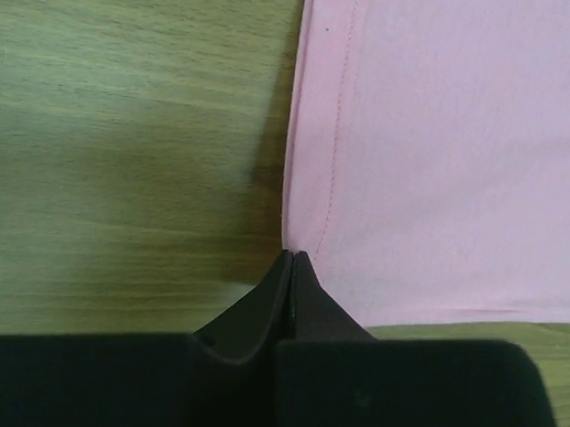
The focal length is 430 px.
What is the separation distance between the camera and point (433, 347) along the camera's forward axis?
0.040 meters

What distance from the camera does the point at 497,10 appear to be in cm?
19.1

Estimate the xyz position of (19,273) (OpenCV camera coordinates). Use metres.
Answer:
(-0.092, 0.021, 0.155)

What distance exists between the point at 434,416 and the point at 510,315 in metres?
0.222

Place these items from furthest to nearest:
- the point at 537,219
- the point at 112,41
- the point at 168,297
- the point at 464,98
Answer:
the point at 537,219
the point at 464,98
the point at 168,297
the point at 112,41

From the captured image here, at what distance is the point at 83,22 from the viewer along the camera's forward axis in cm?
14.7

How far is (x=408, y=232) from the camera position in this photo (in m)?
0.198

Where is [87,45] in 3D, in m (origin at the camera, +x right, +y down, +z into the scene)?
(-0.066, -0.057, 0.148)

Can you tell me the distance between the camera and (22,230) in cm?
15.3

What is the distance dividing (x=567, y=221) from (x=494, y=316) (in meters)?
0.067

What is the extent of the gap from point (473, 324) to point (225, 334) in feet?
0.575

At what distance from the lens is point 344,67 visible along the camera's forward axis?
17.5 cm

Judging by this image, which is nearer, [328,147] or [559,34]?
[328,147]

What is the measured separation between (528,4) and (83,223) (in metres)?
0.217

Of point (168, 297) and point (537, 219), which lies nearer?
point (168, 297)

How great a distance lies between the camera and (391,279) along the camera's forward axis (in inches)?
7.87

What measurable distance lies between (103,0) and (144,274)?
0.319ft

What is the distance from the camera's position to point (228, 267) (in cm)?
17.7

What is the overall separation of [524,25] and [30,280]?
0.236 meters

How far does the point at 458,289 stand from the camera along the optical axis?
0.700ft

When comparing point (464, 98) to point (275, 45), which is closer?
point (275, 45)

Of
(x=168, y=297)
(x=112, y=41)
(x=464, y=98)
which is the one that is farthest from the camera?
(x=464, y=98)

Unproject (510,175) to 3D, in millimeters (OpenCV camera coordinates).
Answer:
(114, -19, 210)
